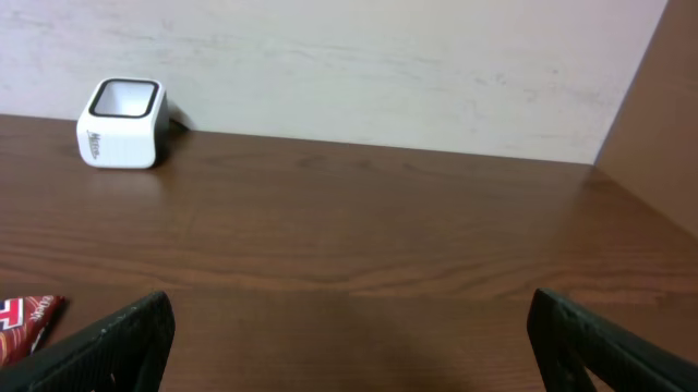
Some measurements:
What sideways direction in this view does the red packet at (27,311) need to be moved for it to be in line with the gripper?
right
Which sideways move, left or right, lines the gripper up with the white barcode scanner at (124,118)?
left
Is the red packet at (27,311) a place that the white barcode scanner at (124,118) reaches by moving closer to the camera or farther from the camera?
closer
I need the image direction: is the white barcode scanner at (124,118) up or down from the red packet at (27,311) in this shot?
up
